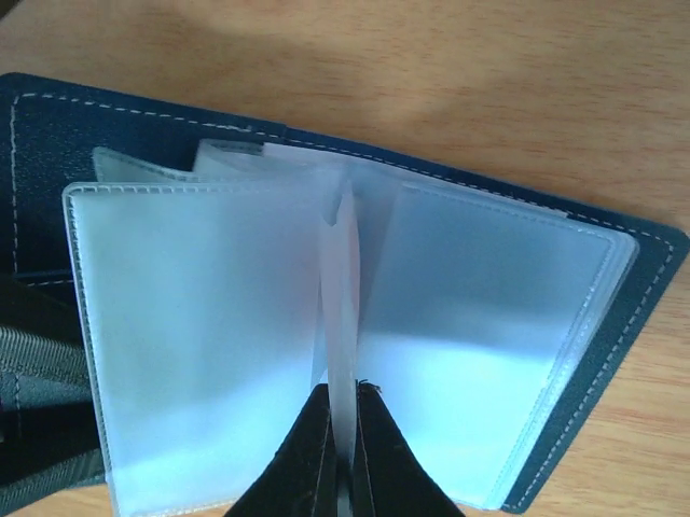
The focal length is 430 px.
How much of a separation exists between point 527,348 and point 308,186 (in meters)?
0.072

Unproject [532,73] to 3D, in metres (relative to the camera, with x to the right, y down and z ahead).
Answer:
(0.044, -0.042, 0.098)

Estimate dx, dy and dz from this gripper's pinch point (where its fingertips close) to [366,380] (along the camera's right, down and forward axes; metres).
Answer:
(0.006, 0.001, 0.022)

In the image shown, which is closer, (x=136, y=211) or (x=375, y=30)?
(x=136, y=211)

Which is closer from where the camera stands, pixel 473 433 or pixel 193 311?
pixel 193 311

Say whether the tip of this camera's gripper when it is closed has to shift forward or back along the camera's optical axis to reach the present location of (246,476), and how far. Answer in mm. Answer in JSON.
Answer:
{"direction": "forward", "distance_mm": 22}

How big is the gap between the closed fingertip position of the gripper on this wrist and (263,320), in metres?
0.027

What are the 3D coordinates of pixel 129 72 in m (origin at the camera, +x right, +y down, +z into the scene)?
(-0.060, -0.052, 0.120)

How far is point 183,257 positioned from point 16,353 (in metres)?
0.034

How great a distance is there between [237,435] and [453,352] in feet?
0.200

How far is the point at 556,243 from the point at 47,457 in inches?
5.06

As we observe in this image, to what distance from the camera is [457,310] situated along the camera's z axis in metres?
0.111

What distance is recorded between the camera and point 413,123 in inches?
4.24

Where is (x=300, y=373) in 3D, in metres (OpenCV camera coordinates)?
(-0.011, 0.031, 0.112)

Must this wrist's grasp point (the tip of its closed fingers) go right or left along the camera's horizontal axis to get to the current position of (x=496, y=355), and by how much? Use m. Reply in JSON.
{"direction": "right", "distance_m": 0.041}

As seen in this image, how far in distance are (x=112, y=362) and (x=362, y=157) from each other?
0.075 m

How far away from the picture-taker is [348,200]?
0.101m

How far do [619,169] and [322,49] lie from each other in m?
0.078

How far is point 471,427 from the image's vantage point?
0.399 feet

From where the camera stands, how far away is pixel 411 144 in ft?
0.359

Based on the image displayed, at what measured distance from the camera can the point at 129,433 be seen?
9.8cm

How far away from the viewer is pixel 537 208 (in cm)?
10.3

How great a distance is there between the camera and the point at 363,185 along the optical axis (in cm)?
10.4

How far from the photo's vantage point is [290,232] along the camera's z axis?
96 mm

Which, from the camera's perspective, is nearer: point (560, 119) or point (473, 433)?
point (560, 119)
